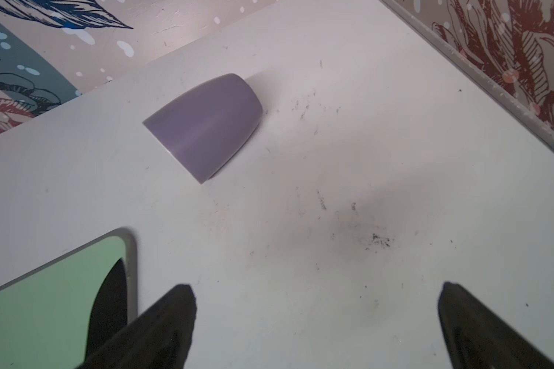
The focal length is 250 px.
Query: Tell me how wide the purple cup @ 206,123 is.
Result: My estimate is 10.8 cm.
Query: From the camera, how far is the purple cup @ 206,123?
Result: Estimated at 25.4 cm.
